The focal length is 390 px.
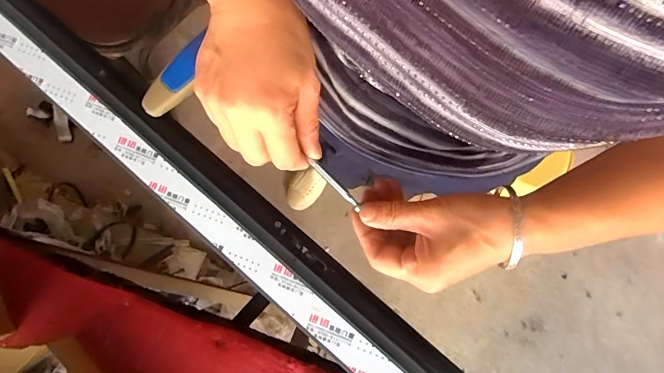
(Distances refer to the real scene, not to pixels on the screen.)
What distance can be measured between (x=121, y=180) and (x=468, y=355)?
1.251 metres

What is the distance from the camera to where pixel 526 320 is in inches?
46.37

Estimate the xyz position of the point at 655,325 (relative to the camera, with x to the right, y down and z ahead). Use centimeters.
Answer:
(94.6, 40.5, 113.5)

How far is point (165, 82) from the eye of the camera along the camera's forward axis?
0.293 meters

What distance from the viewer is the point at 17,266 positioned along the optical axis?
0.455 meters

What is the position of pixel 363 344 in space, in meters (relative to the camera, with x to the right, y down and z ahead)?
(0.031, 0.152, 0.376)

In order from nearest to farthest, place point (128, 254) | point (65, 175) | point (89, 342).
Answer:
1. point (89, 342)
2. point (128, 254)
3. point (65, 175)

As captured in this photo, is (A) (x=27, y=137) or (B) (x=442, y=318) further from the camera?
(A) (x=27, y=137)

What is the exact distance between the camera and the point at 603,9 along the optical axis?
13.5cm

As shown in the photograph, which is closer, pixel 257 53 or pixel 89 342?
pixel 257 53

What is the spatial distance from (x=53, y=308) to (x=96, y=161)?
105.2cm

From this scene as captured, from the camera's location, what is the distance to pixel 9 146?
1.288m

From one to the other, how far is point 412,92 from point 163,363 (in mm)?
406

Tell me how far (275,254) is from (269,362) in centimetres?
13.2

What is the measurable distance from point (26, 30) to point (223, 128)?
1.096 feet

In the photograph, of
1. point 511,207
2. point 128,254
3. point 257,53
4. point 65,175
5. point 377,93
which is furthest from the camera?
point 65,175

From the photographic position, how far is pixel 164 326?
0.443 m

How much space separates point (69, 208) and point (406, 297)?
3.297ft

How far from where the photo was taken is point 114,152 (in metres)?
0.407

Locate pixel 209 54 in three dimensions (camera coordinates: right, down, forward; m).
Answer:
(-0.083, -0.090, 0.264)

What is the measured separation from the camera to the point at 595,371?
1162mm

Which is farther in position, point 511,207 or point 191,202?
point 191,202

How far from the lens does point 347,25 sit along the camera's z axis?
7.42 inches
